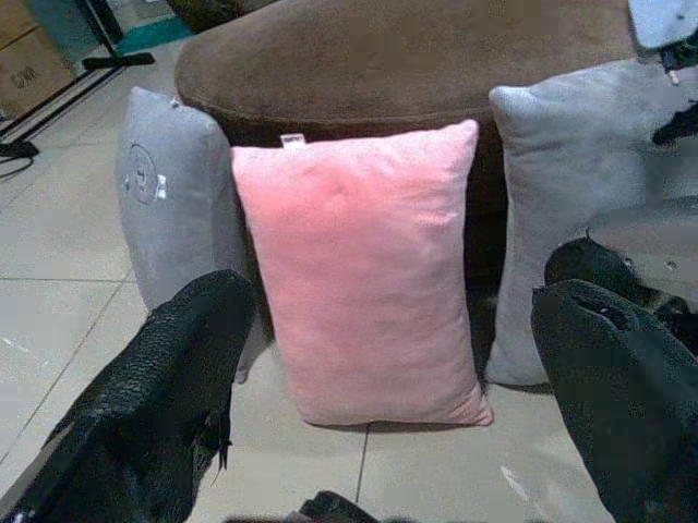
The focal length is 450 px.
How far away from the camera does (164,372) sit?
63mm

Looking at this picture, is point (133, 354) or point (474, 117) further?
point (474, 117)

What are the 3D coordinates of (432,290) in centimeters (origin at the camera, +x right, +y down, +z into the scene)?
(8.6, 3.0, 49.4)

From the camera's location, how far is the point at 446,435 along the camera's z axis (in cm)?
62.7

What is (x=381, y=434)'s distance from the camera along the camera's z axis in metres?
0.643

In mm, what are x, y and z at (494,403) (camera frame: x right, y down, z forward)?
(203, 205, 646)

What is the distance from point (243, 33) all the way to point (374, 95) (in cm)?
26.3

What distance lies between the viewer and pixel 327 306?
513 millimetres

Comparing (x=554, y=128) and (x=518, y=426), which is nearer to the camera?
(x=554, y=128)

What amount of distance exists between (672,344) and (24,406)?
3.206 ft

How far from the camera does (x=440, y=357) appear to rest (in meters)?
0.542

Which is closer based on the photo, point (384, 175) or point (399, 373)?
point (384, 175)

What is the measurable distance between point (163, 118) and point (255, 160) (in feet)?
0.483

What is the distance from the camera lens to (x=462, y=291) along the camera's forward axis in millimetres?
530

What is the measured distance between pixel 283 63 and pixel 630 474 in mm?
560

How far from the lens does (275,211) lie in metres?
0.493

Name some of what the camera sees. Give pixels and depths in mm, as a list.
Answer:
- pink pillow (359, 262): 479 mm

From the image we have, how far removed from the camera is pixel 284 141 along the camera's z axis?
508 mm
